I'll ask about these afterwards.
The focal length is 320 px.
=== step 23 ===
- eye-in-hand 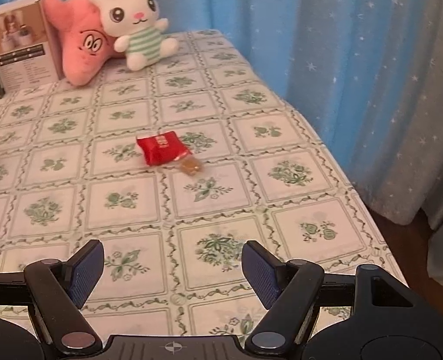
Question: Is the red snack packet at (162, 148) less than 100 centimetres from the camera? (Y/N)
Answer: Y

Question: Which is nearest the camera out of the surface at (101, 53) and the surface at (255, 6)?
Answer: The surface at (101, 53)

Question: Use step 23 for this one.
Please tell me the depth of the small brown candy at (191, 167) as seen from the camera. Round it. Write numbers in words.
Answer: Thirty-nine centimetres

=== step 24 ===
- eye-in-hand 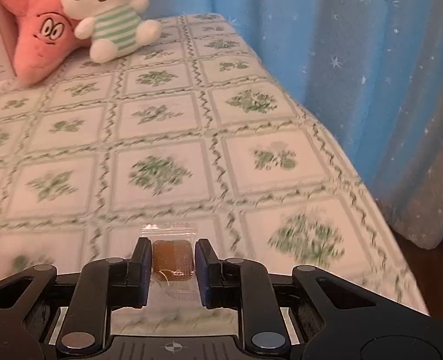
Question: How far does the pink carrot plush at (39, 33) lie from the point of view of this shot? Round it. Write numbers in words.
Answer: Forty centimetres

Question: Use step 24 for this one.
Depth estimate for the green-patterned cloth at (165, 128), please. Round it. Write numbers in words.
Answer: Thirty-one centimetres

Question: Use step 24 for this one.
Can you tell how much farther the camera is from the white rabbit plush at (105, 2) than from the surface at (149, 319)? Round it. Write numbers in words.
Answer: Twenty centimetres

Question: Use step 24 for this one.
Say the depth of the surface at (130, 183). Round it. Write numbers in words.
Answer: Twenty-seven centimetres

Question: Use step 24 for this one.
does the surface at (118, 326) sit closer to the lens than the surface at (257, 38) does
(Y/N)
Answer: Y

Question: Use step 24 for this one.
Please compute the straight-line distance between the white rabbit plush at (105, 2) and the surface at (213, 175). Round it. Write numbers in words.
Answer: Thirty-one centimetres

